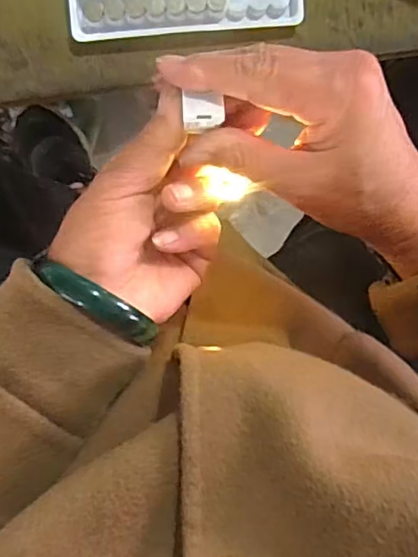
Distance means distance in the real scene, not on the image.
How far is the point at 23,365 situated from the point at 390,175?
0.615 feet

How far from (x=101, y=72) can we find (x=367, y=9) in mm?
156

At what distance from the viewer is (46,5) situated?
0.304 m

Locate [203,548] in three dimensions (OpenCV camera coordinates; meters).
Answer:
(-0.002, 0.097, 0.200)

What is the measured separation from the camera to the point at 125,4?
0.984 ft

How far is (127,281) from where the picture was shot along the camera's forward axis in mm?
258

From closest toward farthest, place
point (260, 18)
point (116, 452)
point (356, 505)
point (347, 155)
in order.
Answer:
point (356, 505) < point (116, 452) < point (347, 155) < point (260, 18)

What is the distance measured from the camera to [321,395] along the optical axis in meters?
0.236

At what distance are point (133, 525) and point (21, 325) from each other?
0.321ft

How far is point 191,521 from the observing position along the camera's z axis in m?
0.203

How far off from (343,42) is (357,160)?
0.373 ft

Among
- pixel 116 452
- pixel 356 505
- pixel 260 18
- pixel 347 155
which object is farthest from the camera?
pixel 260 18

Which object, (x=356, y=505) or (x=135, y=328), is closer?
(x=356, y=505)

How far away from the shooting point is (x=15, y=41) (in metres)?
0.304

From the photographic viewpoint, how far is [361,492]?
19.7 cm

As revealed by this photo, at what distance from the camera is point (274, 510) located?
20.4 cm

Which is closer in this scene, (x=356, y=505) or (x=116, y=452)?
(x=356, y=505)

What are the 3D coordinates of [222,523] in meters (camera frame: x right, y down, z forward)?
(0.005, 0.091, 0.206)

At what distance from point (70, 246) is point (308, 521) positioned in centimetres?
15.1

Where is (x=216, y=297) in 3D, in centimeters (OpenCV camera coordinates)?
(0.5, 1.3, 37.5)

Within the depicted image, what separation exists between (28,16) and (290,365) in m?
0.239

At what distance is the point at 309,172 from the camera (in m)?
0.250

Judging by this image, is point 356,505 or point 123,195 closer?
point 356,505
